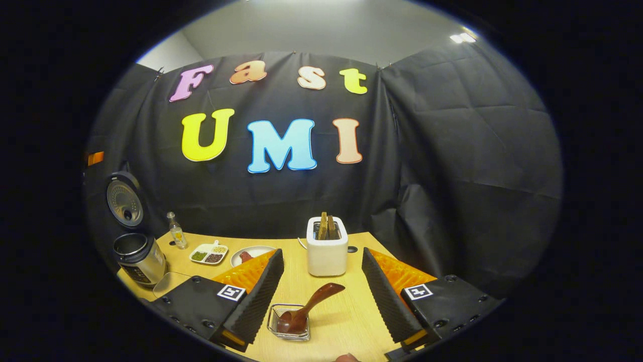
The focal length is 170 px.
Q1. Please tell me the depth of pixel [285, 236] as seen from the camera.
A1. Approximately 89.6 cm.

Q2. Who is nearer to the camera, pixel [249, 264] or pixel [372, 120]?
A2. Pixel [249, 264] is nearer.

Q3. How far back from pixel [426, 279] is pixel [362, 136] along the optical axis?
A3. 91.0 cm, approximately.

Q4. What is the depth value of pixel [319, 130]?
A4. Roughly 90.4 cm.

Q5. i need the depth for pixel [381, 194]
A5. Its depth is about 98.5 cm.

Q6. Please estimate how far pixel [362, 136] lies from pixel [372, 120].
A6. 16.6 cm or so.

Q7. If you stretched a string from pixel [285, 236] straight to pixel [426, 279], how long would it be?
A7. Estimated: 91.7 cm.

